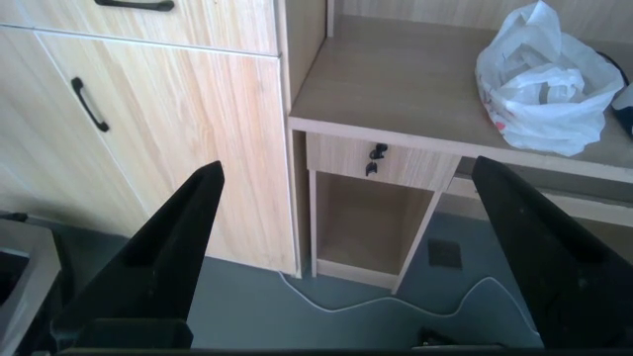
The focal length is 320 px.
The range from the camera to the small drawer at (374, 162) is 618 mm.
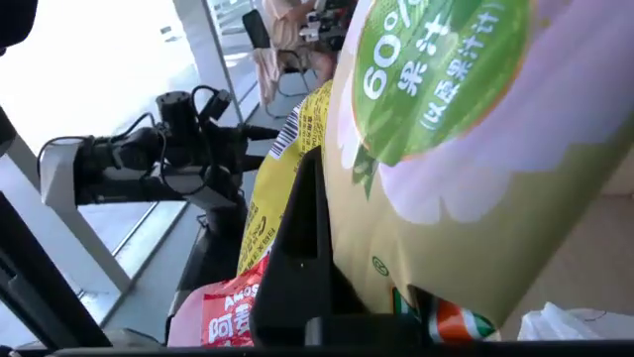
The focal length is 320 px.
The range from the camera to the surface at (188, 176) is 694 mm.
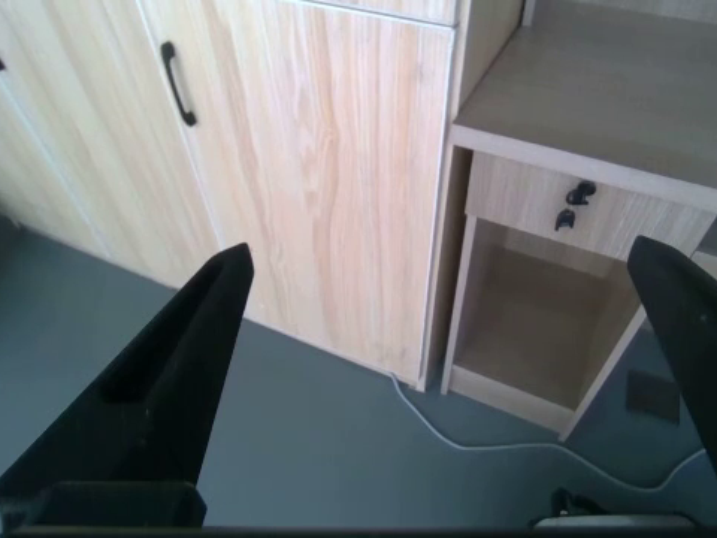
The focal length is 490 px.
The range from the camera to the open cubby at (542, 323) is 1062 mm.
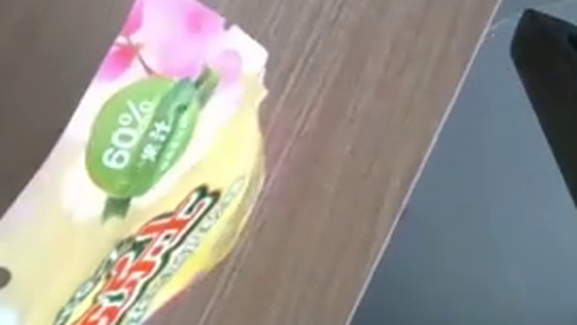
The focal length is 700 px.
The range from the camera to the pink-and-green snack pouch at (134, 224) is 190 mm.
